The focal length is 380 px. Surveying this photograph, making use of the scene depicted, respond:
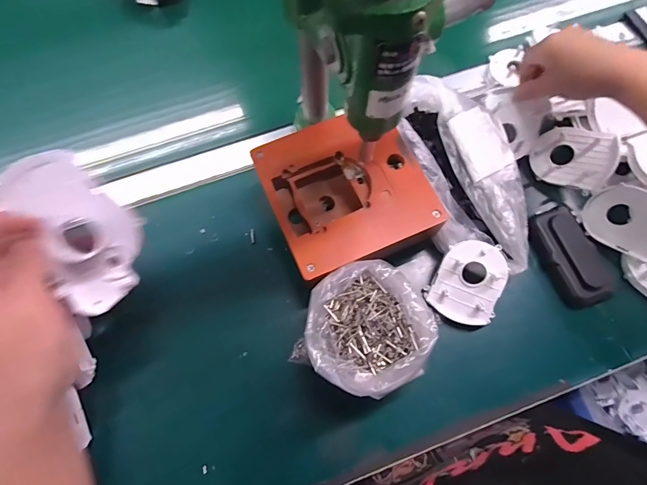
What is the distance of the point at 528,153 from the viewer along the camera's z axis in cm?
43.8

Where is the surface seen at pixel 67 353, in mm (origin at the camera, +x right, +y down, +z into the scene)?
(-160, 69, 235)

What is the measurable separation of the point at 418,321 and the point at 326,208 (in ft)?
0.507

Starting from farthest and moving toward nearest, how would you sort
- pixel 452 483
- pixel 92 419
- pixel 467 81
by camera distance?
pixel 467 81 > pixel 92 419 > pixel 452 483

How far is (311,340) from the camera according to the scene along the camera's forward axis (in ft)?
1.041

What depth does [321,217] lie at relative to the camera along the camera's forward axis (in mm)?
398

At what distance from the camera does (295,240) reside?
1.161 ft

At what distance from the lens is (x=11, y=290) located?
22.2 centimetres

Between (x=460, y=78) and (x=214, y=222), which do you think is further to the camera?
(x=460, y=78)

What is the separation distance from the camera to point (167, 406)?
14.56 inches

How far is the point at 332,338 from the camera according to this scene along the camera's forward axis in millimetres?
318

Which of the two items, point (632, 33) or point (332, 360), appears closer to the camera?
point (332, 360)

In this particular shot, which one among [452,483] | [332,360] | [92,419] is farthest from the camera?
[92,419]

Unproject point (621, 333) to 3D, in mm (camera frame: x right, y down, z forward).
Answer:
(306, 94, 386)

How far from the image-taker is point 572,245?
0.394 m

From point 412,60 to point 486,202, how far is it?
230 mm

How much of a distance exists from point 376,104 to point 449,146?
0.682 feet

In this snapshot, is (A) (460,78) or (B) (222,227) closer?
(B) (222,227)

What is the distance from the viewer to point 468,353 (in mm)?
408

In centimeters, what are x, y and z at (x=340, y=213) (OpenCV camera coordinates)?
(1.8, -3.1, 39.9)

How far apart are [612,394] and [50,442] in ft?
2.799

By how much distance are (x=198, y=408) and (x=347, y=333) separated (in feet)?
0.582

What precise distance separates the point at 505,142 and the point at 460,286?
0.552 ft
